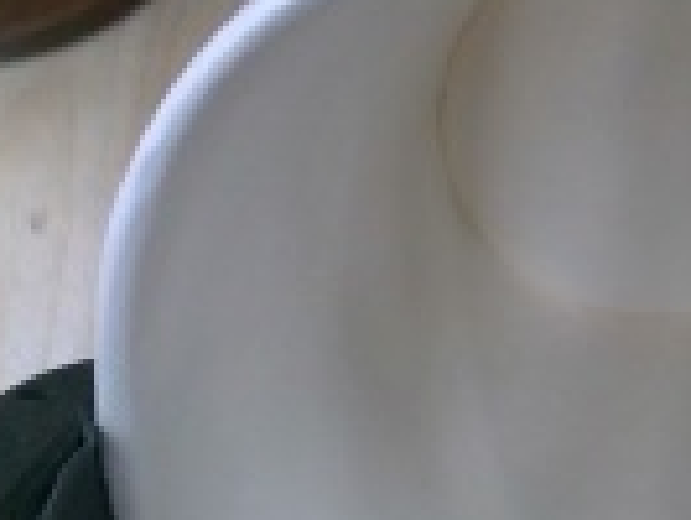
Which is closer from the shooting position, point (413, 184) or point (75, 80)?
point (413, 184)

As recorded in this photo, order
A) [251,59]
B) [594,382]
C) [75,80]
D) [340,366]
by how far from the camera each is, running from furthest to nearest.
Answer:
[75,80] > [594,382] > [340,366] > [251,59]

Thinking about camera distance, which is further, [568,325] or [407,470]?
[568,325]

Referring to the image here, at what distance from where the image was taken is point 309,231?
109 mm

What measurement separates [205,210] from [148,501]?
23mm

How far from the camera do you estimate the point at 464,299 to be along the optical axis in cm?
15.0

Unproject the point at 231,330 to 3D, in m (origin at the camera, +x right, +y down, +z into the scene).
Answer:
(-0.009, 0.006, 0.096)

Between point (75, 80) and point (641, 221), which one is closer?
point (641, 221)

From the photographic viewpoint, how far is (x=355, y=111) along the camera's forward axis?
0.111 meters

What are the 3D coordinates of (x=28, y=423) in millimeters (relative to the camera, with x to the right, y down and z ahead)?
(-24, 12, 86)

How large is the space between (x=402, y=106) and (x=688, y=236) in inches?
2.00

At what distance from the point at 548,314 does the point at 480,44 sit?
38 mm

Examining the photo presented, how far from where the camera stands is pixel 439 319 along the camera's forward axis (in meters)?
0.141

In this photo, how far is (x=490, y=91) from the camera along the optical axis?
15.7 cm

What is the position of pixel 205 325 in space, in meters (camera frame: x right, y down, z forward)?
(-0.011, 0.005, 0.093)

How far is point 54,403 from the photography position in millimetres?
90

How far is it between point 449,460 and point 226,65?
0.206 feet

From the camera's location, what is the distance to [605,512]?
4.66 inches

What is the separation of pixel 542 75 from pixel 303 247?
6.0cm

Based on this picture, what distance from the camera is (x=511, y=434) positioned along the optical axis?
13.1cm

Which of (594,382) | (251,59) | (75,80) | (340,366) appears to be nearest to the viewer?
(251,59)

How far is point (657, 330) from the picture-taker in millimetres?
157

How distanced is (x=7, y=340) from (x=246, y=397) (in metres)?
0.109
